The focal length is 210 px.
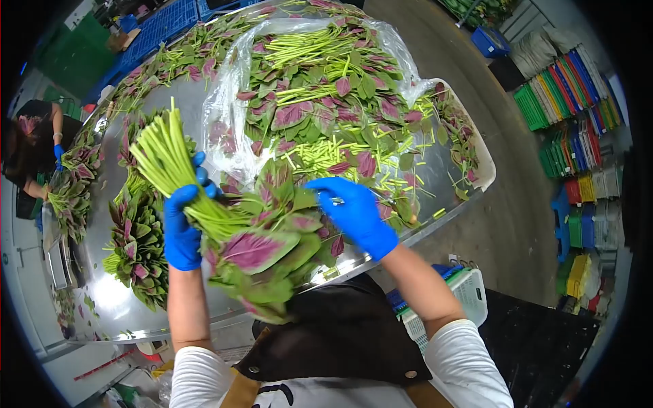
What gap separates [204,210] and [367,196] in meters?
0.25

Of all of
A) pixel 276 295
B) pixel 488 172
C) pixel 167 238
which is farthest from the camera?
pixel 488 172

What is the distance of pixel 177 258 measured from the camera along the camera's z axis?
26.0 cm

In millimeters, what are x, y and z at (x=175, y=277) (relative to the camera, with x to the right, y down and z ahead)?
(-231, 126, 262)

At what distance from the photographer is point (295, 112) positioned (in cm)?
50.6

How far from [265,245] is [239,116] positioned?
1.266 ft

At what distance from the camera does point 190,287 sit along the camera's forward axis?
0.889 ft

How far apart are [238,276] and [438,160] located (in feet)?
1.99

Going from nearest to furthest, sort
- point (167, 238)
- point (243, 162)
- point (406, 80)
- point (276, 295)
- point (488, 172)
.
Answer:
point (167, 238)
point (276, 295)
point (243, 162)
point (406, 80)
point (488, 172)

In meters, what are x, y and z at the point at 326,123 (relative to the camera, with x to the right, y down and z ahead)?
(0.018, -0.195, 0.515)

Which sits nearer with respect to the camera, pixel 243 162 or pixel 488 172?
pixel 243 162

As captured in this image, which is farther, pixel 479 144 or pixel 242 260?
pixel 479 144

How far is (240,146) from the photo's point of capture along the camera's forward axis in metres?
0.51

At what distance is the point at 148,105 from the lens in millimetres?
557

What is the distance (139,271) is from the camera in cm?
37.6

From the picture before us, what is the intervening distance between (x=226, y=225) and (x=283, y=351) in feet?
0.65

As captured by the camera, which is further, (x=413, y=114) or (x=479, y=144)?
(x=479, y=144)

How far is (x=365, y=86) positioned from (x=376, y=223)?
396 millimetres

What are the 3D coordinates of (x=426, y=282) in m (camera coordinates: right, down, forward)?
(0.176, 0.136, 0.293)

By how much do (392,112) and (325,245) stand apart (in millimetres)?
407

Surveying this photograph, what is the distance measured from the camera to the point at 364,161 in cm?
53.8

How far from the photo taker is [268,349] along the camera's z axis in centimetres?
21.3

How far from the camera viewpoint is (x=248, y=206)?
1.134 feet
